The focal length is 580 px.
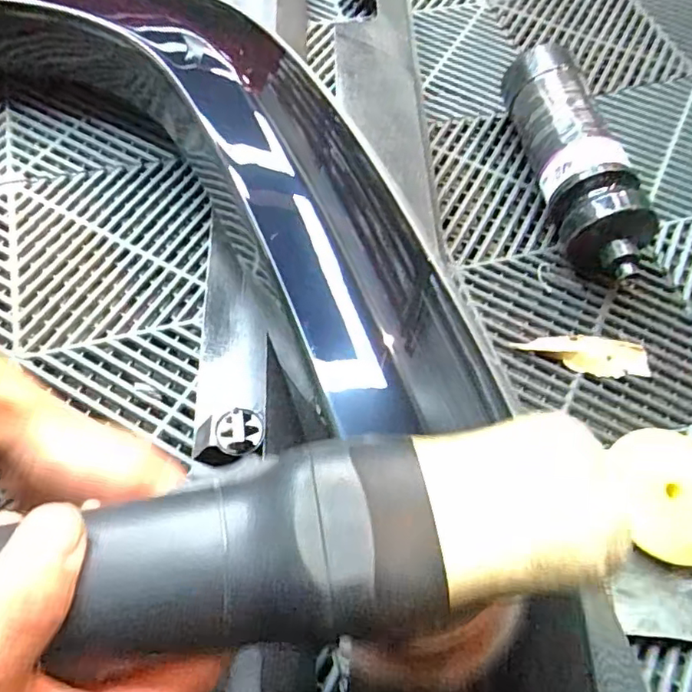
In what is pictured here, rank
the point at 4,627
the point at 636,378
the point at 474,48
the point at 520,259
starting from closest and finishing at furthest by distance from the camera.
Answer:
the point at 4,627 → the point at 636,378 → the point at 520,259 → the point at 474,48

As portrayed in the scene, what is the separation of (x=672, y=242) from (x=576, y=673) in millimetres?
442

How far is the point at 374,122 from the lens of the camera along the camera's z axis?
1.916 ft

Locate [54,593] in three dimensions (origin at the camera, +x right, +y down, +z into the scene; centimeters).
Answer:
(-8.8, 7.5, 17.6)

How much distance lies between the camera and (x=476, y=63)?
72.0cm

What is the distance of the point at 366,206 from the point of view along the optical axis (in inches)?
23.80

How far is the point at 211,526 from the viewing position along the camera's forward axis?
0.204 meters

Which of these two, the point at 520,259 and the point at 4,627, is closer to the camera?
the point at 4,627

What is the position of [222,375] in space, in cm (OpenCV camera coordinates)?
(-10.4, 2.5, 49.0)

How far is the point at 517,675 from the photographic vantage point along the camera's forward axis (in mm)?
312

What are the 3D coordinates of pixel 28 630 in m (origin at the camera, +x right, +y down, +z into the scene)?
(-0.091, 0.082, 0.167)

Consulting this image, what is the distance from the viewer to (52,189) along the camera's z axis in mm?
569

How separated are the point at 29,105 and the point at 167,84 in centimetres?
23.5

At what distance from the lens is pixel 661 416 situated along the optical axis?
1.647ft

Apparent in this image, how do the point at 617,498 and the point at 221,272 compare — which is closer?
the point at 617,498

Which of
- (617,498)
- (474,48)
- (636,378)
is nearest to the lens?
(617,498)

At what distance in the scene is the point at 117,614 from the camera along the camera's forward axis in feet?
0.628

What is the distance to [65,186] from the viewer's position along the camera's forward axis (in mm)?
570

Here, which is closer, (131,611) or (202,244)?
(131,611)

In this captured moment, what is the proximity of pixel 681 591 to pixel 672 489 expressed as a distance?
7.2 centimetres

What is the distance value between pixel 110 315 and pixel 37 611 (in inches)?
14.89

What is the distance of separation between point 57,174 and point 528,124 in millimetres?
475

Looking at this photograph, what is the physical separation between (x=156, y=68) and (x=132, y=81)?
0.132ft
